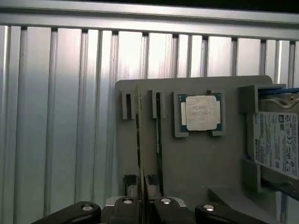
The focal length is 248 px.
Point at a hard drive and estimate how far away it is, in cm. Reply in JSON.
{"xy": [276, 142], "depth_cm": 25.3}
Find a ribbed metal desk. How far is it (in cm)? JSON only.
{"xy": [39, 130], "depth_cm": 31.9}
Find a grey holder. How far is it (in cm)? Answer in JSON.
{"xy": [195, 170], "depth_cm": 31.7}
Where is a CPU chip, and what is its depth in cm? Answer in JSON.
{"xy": [201, 113], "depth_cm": 30.5}
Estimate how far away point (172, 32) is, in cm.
32.7
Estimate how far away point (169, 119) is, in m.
0.32
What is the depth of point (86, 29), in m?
0.32
